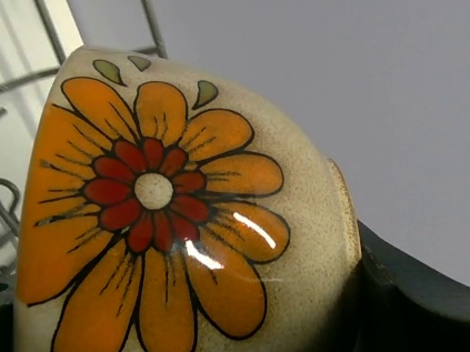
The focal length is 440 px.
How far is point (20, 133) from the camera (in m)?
0.242
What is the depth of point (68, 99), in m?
0.080
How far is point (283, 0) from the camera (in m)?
0.273
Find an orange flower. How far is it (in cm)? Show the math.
Position in the image: (146, 223)
Edge pixels: (24, 223), (288, 239)
Apparent size = √((288 - 24)² + (239 - 223)²) = 264 px
Physical size ≈ 4.5 cm
Depth = focal length × physical size / apparent size = 440 × 4.5 / 264 = 7.5 cm
